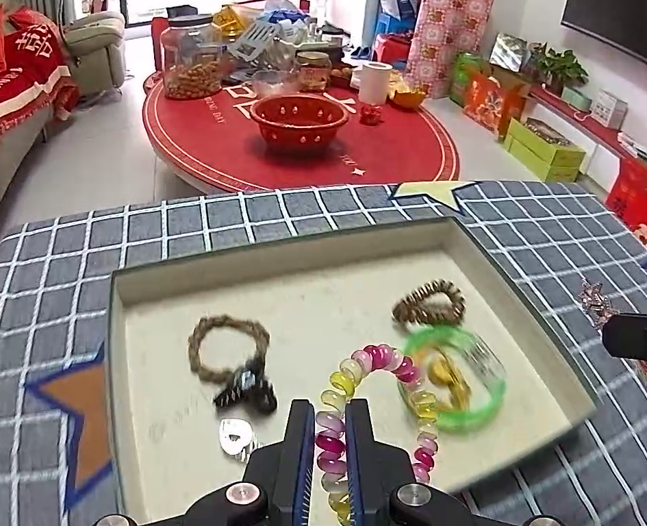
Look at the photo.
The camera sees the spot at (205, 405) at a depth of 24.4 centimeters.
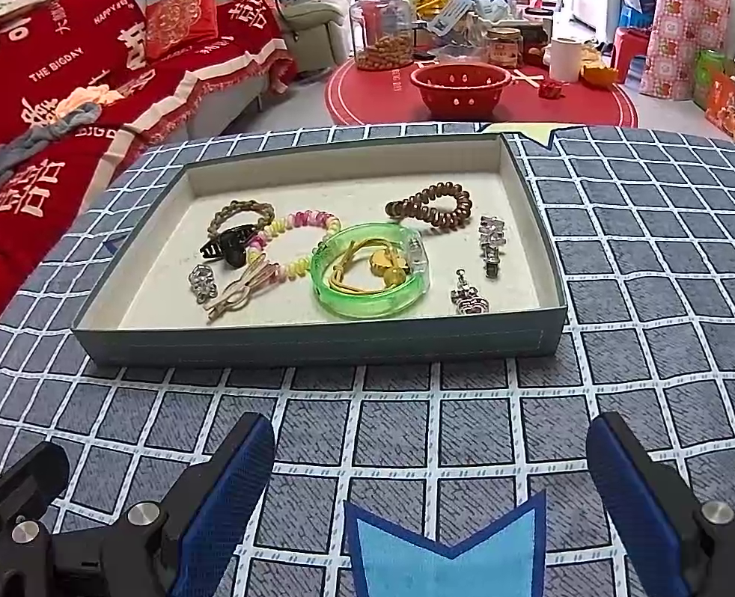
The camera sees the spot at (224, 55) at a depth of 162.1 centimeters.
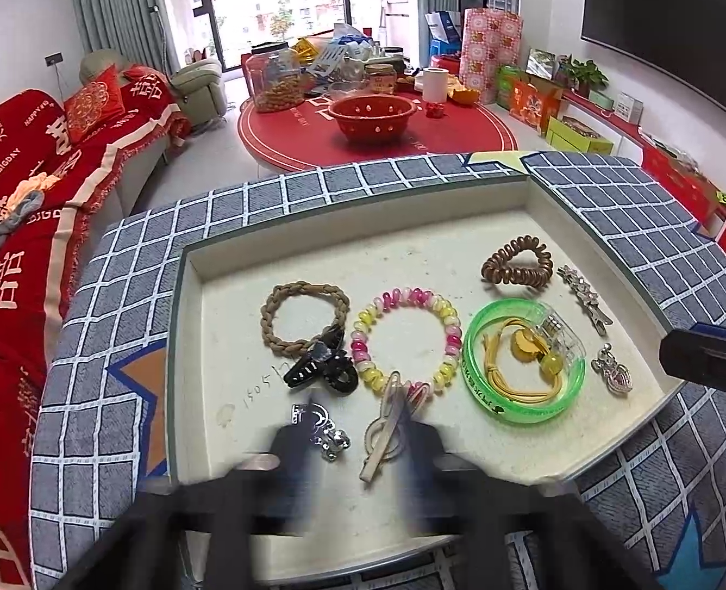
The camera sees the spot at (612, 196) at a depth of 30.6 centimeters.
